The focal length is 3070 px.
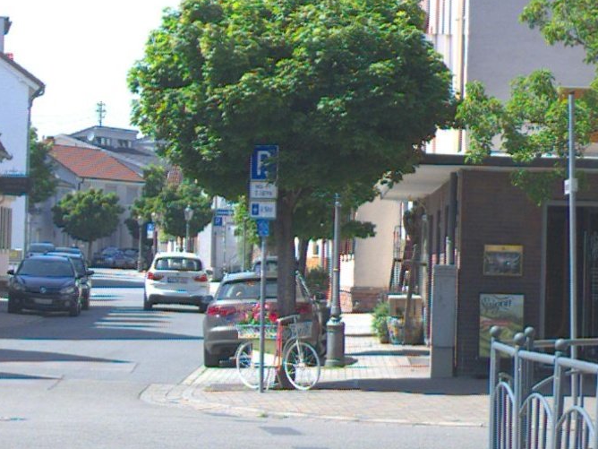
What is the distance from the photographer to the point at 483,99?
38704mm

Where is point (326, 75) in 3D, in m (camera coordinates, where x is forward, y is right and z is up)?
(37.31, 0.33, 1.79)

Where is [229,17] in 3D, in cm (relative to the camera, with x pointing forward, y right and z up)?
(3838, -87, 257)

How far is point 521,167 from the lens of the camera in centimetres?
4036

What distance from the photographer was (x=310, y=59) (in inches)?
1474

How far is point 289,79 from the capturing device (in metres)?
37.0

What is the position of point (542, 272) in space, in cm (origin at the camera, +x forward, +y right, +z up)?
(4034, 320, -63)

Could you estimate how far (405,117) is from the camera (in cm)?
3723

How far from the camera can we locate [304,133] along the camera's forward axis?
37430 mm

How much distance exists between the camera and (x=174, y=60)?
38.9 metres

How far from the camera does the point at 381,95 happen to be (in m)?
37.1

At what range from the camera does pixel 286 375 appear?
1540 inches
